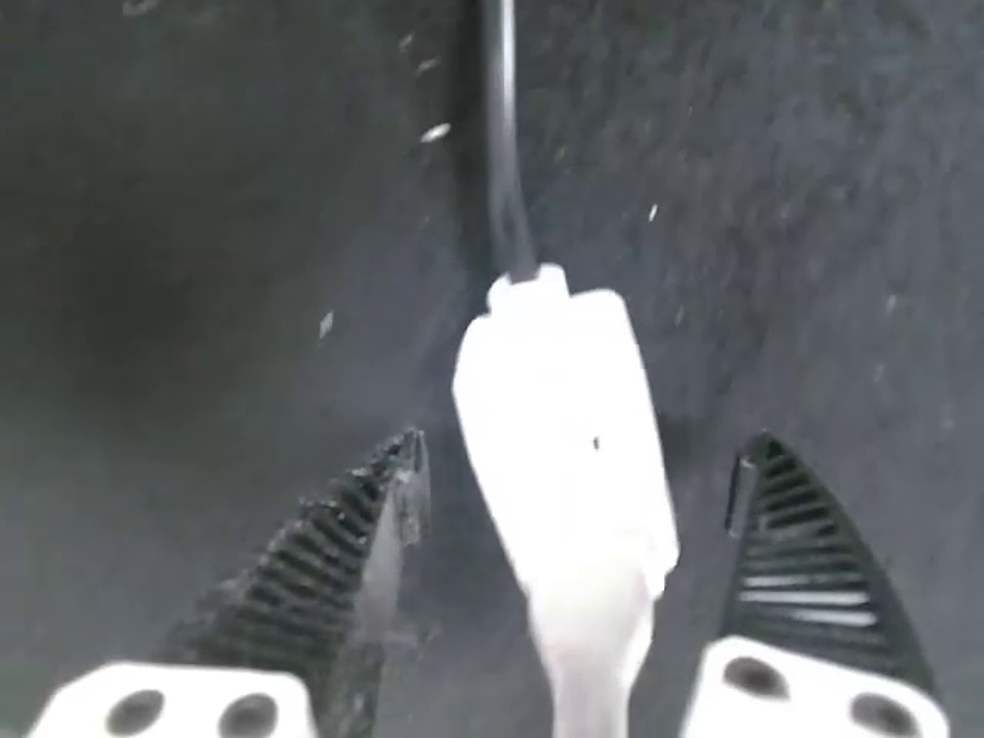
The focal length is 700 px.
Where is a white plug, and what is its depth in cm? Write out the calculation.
Pixel: (551, 391)
Edges: (495, 521), (665, 481)
Size in pixels = √((665 - 495)² + (521 - 481)²) = 175 px
Real size ≈ 3.1 cm
Distance = focal length × real size / size in pixels = 700 × 3.1 / 175 = 12.4 cm
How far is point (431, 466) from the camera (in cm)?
13.8
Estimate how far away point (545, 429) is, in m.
0.116
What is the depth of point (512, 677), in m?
0.165
